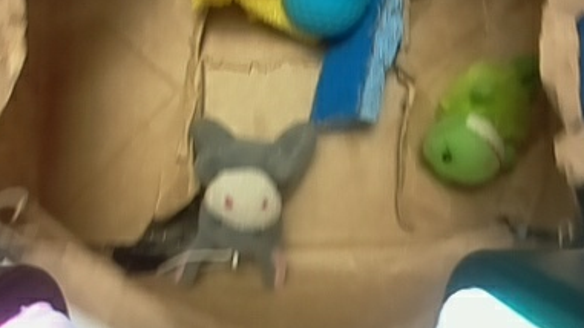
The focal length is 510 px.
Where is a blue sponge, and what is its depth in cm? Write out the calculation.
Location: (359, 60)
Edges: (330, 49), (390, 67)
Size in the image = √((390 − 330)² + (67 − 49)²) = 63 px
Physical size ≈ 3.0 cm
Depth = focal length × physical size / size in the image = 510 × 3.0 / 63 = 24.3 cm
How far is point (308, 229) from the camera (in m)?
0.255
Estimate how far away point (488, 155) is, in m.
0.228
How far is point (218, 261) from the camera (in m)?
0.236
